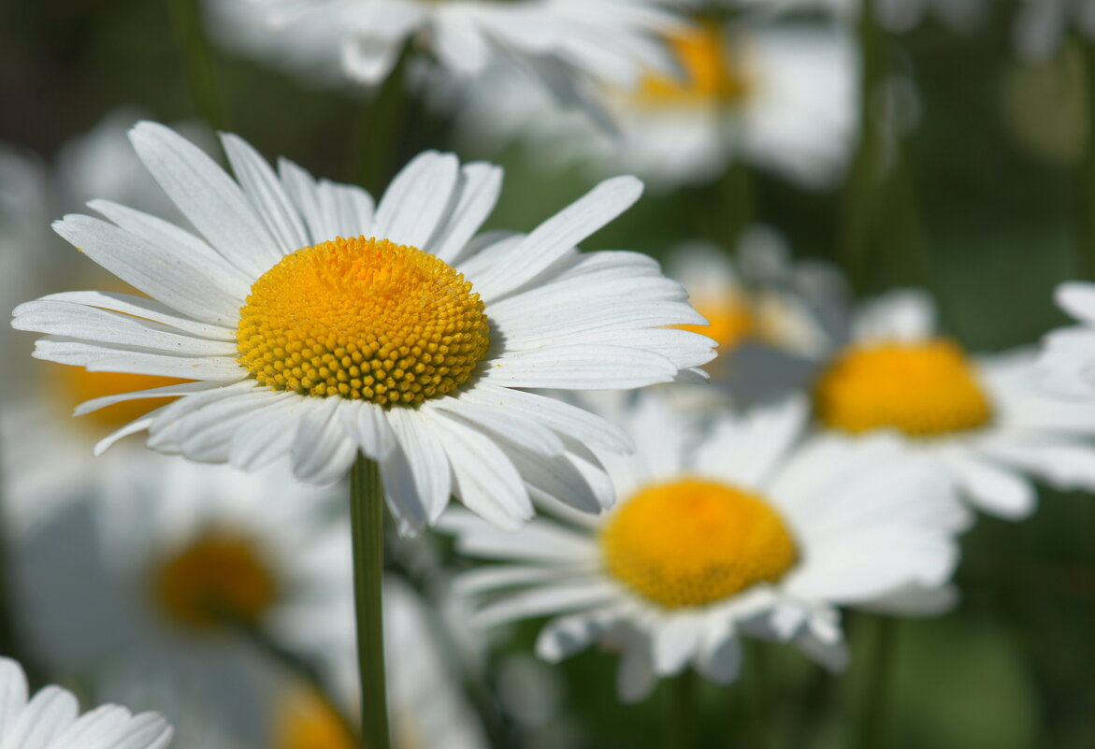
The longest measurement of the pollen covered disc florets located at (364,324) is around 2 cm.
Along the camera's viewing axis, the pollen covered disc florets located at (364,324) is 17 cm out.
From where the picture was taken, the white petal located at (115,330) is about 17 cm away.
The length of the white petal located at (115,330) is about 2 cm.
